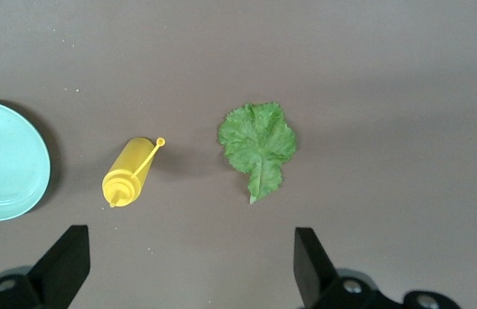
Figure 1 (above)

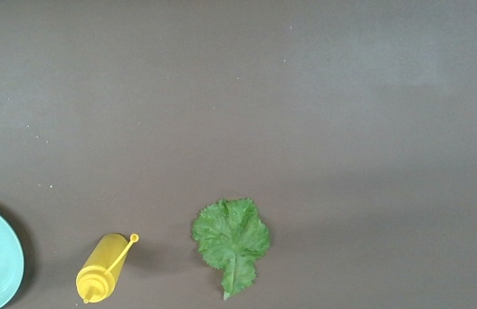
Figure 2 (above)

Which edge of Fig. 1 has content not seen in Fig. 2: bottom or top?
Bottom.
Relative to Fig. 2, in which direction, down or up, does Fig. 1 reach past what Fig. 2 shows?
Down.
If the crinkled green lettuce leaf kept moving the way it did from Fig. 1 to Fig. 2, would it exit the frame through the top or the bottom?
The bottom.
